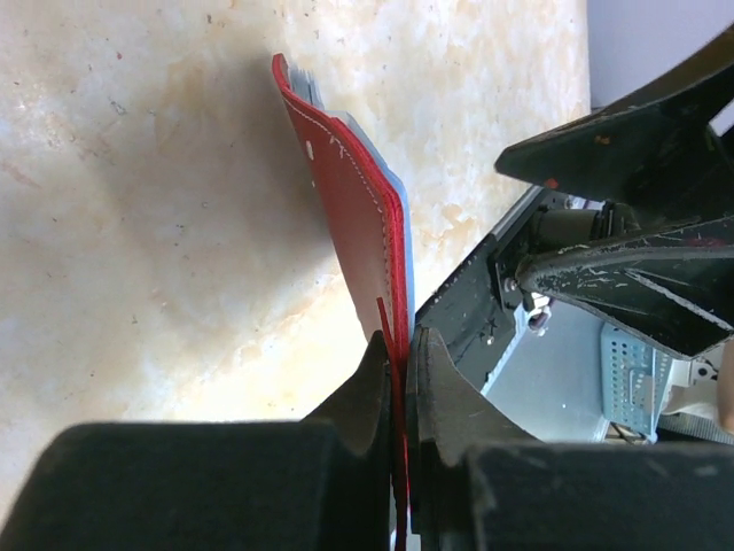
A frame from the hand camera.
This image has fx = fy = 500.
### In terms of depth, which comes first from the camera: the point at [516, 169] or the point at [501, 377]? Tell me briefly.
the point at [516, 169]

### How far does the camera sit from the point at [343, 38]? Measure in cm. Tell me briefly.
25.8 centimeters, roughly.

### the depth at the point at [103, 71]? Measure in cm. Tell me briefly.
17.3 centimeters or so.

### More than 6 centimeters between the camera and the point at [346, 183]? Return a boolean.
True

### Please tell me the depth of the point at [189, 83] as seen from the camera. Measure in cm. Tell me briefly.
19.7 centimeters or so.

